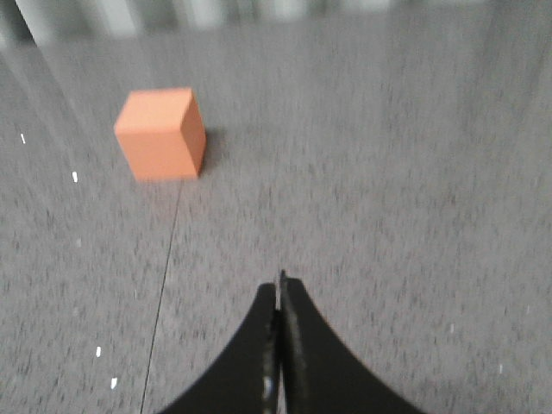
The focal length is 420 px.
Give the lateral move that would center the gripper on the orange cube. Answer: 10 cm to the left
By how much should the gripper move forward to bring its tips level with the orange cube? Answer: 26 cm
